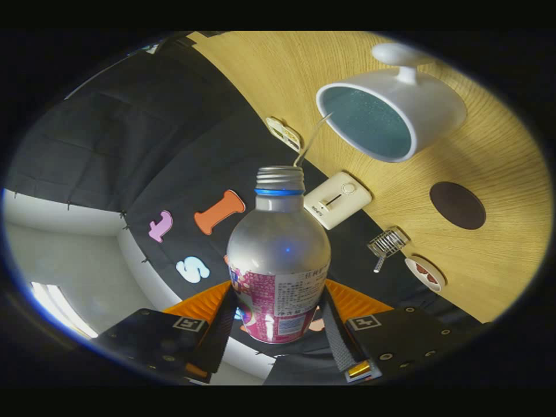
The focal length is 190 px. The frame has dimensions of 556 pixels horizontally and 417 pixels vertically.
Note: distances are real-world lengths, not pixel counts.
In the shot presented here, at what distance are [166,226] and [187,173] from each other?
1.161ft

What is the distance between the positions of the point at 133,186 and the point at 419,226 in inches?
50.06

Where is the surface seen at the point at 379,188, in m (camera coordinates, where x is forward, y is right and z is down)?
(0.383, 0.227, -0.053)

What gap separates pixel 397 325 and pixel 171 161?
1.123 metres

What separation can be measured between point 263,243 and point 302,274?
29 millimetres

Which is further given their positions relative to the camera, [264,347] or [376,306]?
[264,347]

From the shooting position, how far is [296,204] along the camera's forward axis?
0.108 metres

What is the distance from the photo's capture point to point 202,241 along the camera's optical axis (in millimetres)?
878

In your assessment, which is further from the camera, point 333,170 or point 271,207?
point 333,170

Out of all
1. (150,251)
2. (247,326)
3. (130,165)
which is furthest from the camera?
(150,251)

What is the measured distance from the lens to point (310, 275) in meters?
0.100

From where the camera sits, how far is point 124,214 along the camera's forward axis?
3.200ft

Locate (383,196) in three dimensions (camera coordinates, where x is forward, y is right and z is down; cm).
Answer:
(39.2, 24.5, -3.5)

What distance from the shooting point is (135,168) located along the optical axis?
2.525 feet

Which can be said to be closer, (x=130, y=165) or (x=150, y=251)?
(x=130, y=165)

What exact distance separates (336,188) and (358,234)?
0.412 metres

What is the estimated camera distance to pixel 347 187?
47.3 cm

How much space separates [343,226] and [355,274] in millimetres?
273

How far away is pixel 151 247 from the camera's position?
94.4 cm

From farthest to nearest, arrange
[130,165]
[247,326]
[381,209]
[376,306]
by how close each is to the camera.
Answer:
[130,165]
[381,209]
[247,326]
[376,306]

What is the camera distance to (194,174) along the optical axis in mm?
882

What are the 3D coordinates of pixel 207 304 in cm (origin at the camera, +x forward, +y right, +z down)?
(9.9, -4.4, 6.9)

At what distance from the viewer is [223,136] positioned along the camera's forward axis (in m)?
0.861
